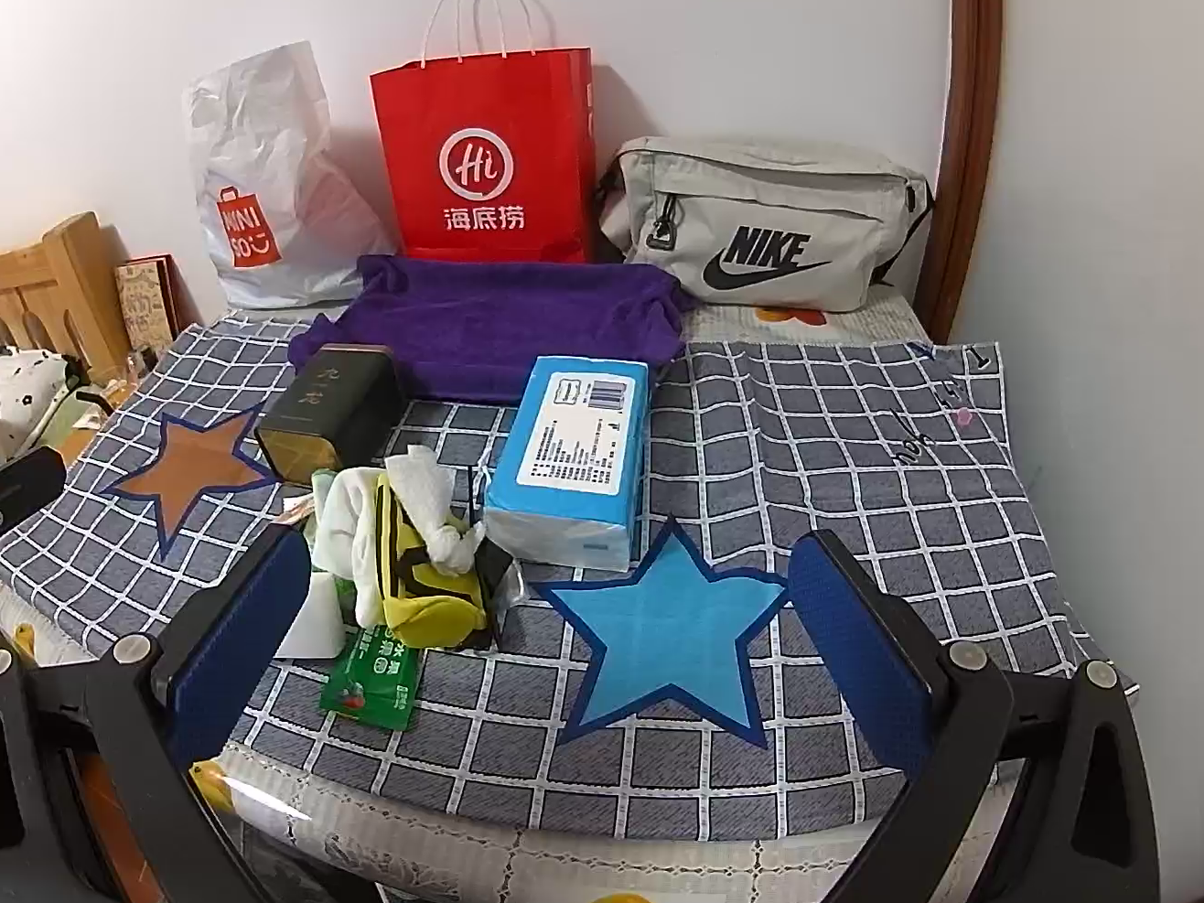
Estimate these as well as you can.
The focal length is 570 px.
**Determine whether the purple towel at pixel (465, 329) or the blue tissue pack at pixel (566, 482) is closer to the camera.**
The blue tissue pack sits closer.

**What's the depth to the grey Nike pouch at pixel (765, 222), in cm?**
I'd say 55.3 cm.

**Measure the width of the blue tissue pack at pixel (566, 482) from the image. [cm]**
Around 9.1 cm across.

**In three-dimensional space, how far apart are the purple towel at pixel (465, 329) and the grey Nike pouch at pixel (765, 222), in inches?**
Just about 13.4 in.

